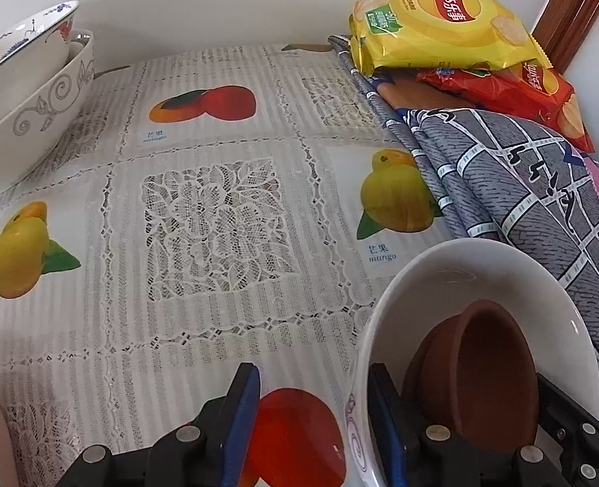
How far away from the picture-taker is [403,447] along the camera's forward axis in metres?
0.06

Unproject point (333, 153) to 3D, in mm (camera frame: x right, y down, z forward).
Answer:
(22, -59, 207)

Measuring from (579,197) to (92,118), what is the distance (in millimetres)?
413

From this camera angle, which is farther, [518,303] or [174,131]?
[174,131]

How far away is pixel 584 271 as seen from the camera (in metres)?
0.12

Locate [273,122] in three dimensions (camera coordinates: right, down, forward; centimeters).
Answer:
(-1.9, -8.9, 22.6)

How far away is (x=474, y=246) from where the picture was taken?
0.376 ft

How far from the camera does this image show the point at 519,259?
115 millimetres

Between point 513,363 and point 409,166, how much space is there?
143 mm

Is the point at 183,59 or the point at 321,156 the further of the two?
the point at 183,59

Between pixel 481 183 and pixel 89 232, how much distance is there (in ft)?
0.73

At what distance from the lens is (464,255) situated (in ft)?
0.38

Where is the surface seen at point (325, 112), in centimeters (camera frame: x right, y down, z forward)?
(1.9, -10.4, 24.1)

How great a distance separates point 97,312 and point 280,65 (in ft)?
0.85

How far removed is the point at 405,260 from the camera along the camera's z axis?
176 millimetres

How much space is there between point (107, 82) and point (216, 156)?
0.600 ft

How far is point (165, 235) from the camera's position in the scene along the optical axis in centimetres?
16.5

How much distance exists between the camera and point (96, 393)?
0.388 feet

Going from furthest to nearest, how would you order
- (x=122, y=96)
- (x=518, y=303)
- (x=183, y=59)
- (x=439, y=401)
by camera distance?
(x=183, y=59)
(x=122, y=96)
(x=518, y=303)
(x=439, y=401)

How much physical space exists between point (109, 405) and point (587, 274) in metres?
0.24

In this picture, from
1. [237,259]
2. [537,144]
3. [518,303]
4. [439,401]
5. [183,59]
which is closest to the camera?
[439,401]

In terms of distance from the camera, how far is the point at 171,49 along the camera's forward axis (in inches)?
11.31
